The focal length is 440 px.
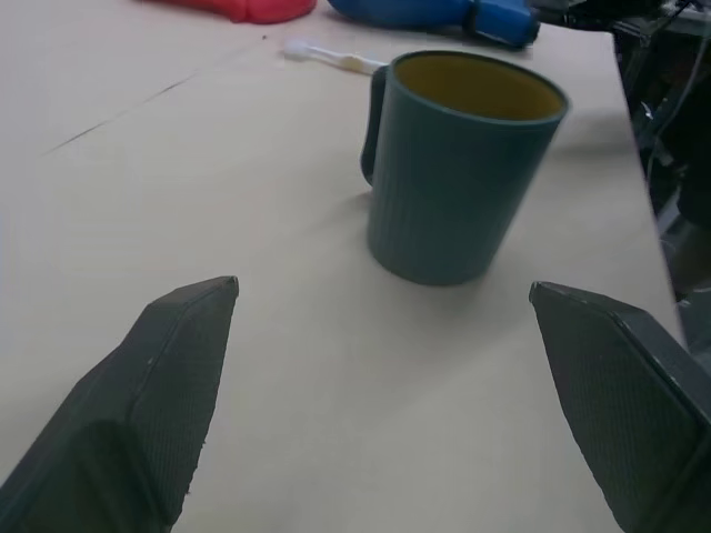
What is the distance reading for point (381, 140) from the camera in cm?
19.8

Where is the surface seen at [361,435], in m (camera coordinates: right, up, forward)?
(0.002, -0.061, 0.157)

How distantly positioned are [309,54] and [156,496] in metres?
0.446

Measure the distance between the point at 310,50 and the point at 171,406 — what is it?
1.442ft

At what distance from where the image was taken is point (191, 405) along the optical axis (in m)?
0.074

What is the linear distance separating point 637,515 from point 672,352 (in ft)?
0.082

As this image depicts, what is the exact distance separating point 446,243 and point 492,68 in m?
0.090

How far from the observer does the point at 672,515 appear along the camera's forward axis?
0.197ft

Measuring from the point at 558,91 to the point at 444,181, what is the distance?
0.069 m

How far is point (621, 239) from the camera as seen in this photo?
0.270 meters

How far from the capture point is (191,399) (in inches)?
2.92

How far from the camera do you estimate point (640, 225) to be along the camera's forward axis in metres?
0.283

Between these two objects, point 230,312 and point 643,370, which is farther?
point 230,312

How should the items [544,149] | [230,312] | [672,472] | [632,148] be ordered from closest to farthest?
[672,472]
[230,312]
[544,149]
[632,148]

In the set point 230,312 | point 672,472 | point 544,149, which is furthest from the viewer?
point 544,149

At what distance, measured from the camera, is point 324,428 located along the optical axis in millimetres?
157

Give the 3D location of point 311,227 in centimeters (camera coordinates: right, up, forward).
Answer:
(-2.4, 2.3, 24.4)

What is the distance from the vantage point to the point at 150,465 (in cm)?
6.1

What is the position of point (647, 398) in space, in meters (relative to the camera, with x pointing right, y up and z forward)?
(0.043, -0.019, 0.064)

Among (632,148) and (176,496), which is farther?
(632,148)

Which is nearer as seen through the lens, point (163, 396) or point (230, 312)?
point (163, 396)

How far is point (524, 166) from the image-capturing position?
0.180 meters

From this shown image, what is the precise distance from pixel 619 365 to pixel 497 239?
0.145 m
